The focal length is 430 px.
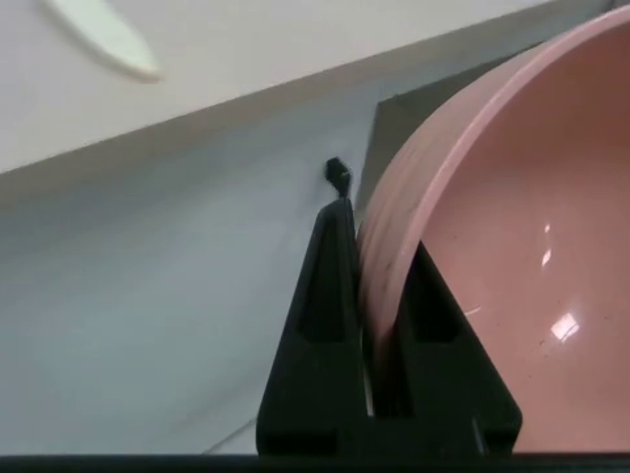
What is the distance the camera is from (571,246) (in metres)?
0.158

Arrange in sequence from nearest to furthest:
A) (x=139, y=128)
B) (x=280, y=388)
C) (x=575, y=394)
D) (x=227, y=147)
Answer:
(x=280, y=388) → (x=575, y=394) → (x=139, y=128) → (x=227, y=147)

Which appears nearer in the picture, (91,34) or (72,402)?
(91,34)

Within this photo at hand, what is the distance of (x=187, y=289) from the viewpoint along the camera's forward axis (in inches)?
14.88

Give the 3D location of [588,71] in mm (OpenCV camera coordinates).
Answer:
(78, -47, 119)

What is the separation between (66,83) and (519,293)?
10.54 inches

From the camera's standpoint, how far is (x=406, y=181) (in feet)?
0.293

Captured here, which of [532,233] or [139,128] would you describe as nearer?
[532,233]

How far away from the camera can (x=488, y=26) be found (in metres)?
0.367

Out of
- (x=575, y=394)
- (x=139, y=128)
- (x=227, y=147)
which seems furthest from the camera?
(x=227, y=147)

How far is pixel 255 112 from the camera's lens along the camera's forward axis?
26.8 centimetres

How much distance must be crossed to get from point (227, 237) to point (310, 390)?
11.98 inches

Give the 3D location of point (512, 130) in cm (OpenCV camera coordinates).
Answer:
(6.4, -3.5, 13.7)

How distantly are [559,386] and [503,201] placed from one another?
72 millimetres

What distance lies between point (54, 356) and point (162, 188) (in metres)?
0.167

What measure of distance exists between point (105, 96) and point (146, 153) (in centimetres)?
4.3

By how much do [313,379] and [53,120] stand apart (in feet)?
0.755

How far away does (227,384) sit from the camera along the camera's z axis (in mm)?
574

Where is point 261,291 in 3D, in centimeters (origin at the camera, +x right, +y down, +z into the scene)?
(-5.8, 5.8, 46.3)

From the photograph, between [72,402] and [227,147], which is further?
[72,402]

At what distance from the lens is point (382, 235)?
8.9 centimetres

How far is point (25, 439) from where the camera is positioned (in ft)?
1.256

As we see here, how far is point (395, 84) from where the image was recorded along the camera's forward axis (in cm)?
36.1
